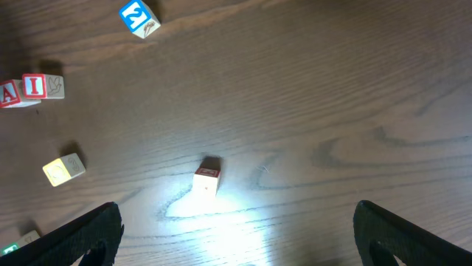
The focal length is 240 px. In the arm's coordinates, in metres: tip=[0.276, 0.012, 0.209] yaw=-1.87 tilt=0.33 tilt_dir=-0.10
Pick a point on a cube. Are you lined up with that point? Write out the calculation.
Cube: at (43, 87)
Going straight down, the gripper lands at: (246, 140)
Gap right in the picture ≈ -0.250 m
Gap up in the picture ≈ 0.067 m
Picture right, in the arm's axes = (cos(yaw), sin(yaw)) = (cos(-1.87), sin(-1.87)) = (-0.295, -0.956)
Picture up, in the arm's axes = (-sin(yaw), cos(yaw)) = (0.956, -0.295)
Move = gap right * picture right + gap up * picture up = -0.250 * (-0.295, -0.956) + 0.067 * (0.956, -0.295) = (0.138, 0.219) m
New position = tip + move = (0.276, 0.012) + (0.138, 0.219) = (0.414, 0.231) m
Distance to move = sqrt(0.138^2 + 0.219^2) = 0.259 m
Lined up (within 0.02 m)? 0.259 >= 0.02, so no
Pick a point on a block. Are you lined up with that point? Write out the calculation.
Block: at (64, 168)
Going straight down, the gripper lands at: (246, 140)
Gap right in the picture ≈ -0.234 m
Gap up in the picture ≈ -0.036 m
Picture right, in the arm's axes = (cos(yaw), sin(yaw)) = (cos(-1.87), sin(-1.87)) = (-0.295, -0.956)
Picture up, in the arm's axes = (-sin(yaw), cos(yaw)) = (0.956, -0.295)
Move = gap right * picture right + gap up * picture up = -0.234 * (-0.295, -0.956) + (-0.036) * (0.956, -0.295) = (0.035, 0.234) m
New position = tip + move = (0.276, 0.012) + (0.035, 0.234) = (0.311, 0.246) m
Distance to move = sqrt(0.035^2 + 0.234^2) = 0.237 m
Lined up (within 0.02 m)? 0.237 >= 0.02, so no
